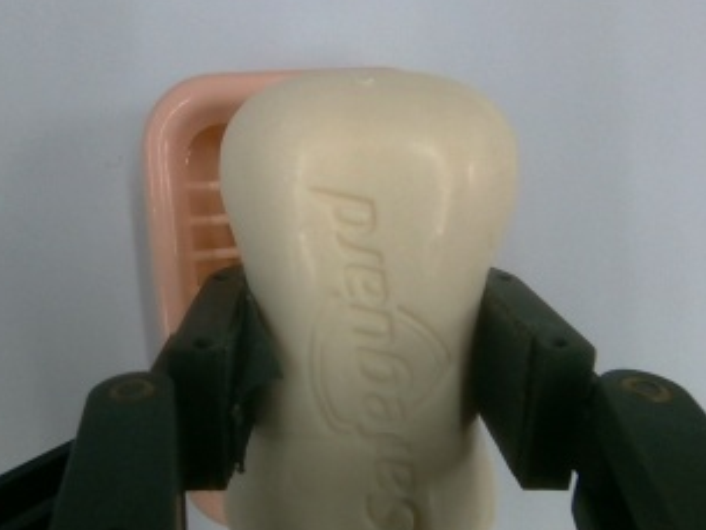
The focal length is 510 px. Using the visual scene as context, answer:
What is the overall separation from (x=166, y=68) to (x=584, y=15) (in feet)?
0.478

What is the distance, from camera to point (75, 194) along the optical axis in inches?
5.65

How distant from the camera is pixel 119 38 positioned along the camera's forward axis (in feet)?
0.469

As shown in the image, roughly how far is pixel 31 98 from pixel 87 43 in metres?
0.023

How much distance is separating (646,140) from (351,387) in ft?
0.570

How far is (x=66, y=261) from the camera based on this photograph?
14.4 centimetres

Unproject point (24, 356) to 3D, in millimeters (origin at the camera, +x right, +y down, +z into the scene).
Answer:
(-99, 28, 143)

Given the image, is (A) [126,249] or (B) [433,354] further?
(A) [126,249]

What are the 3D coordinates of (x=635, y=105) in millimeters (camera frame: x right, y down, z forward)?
(104, -59, 195)

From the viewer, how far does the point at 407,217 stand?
0.080 m

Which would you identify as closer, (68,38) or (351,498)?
(351,498)

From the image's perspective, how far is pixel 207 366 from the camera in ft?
0.227

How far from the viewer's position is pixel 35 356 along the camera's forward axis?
0.144 m

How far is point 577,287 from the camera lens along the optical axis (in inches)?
7.69

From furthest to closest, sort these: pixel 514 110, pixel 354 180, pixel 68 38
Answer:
pixel 514 110
pixel 68 38
pixel 354 180

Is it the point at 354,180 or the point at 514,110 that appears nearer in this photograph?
the point at 354,180

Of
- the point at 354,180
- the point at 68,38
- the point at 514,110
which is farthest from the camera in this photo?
the point at 514,110

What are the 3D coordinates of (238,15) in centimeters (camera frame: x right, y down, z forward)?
(-3.5, -7.7, 15.2)

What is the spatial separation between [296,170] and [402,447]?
4.7 cm

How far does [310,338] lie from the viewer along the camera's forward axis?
8.0 centimetres

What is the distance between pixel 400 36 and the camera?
0.167m

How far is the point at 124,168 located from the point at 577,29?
0.162 metres
